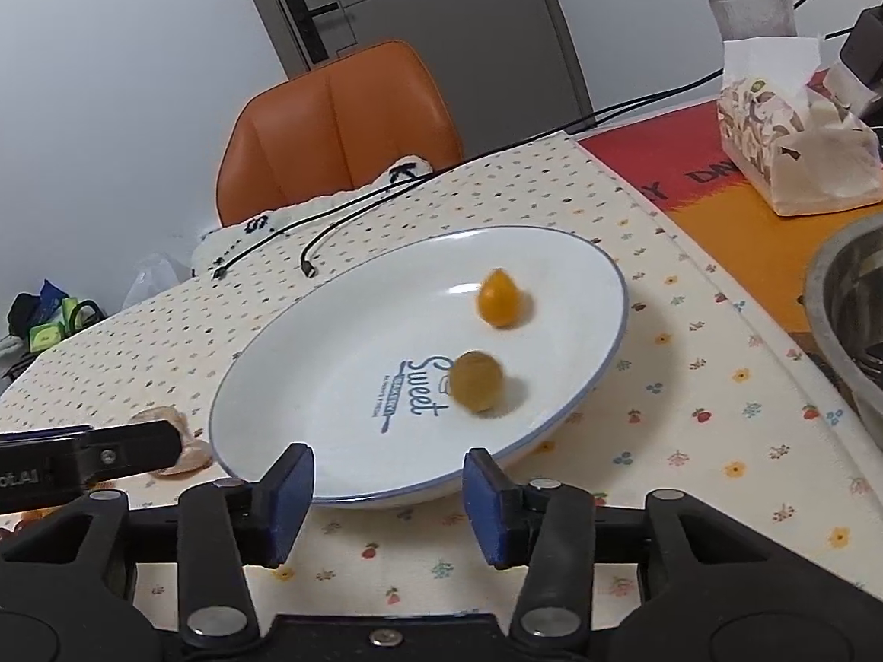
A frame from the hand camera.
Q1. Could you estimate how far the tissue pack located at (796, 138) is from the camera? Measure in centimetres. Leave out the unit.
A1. 25.8

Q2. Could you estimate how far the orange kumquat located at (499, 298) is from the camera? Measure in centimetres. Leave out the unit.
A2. 28.2

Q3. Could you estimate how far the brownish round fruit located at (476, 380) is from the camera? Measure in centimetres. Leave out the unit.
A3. 24.1

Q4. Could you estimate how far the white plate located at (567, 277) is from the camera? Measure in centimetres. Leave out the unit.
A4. 27.3

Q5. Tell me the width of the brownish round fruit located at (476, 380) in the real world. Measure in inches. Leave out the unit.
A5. 1.0

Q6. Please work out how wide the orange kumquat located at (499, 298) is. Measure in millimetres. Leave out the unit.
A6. 26

